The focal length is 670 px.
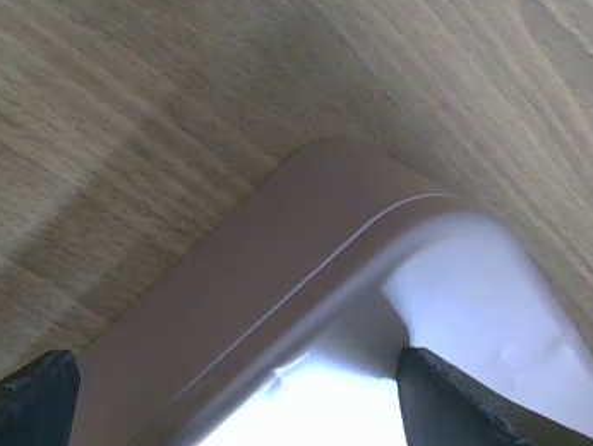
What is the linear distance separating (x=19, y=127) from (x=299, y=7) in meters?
0.079

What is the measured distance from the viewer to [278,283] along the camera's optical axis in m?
0.154

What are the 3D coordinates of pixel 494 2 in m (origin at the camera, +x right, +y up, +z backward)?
(0.057, 0.063, -0.206)

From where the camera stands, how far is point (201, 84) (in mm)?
181

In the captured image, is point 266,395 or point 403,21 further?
point 403,21

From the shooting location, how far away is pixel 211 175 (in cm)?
19.1

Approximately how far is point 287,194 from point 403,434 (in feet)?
0.226

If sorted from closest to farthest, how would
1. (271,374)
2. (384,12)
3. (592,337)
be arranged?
(271,374) < (384,12) < (592,337)

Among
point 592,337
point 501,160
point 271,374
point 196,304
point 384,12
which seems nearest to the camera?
point 271,374

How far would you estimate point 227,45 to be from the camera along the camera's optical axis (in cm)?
18.0

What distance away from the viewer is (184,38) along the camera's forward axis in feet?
0.575

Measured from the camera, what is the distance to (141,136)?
17.9 centimetres

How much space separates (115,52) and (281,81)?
46mm

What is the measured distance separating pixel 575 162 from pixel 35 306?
183 mm

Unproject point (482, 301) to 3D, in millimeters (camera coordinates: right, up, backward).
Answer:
(41, -18, -152)

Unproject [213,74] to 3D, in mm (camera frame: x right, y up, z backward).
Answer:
(-22, 39, -181)

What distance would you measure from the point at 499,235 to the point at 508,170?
0.086m

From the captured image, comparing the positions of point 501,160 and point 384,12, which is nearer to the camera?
point 384,12

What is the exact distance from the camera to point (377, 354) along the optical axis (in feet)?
0.480

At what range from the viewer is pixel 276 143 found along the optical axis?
0.195m

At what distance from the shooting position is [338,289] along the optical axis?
0.141 m

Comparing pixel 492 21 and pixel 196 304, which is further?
pixel 492 21

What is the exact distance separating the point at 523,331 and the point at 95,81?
12.1 cm
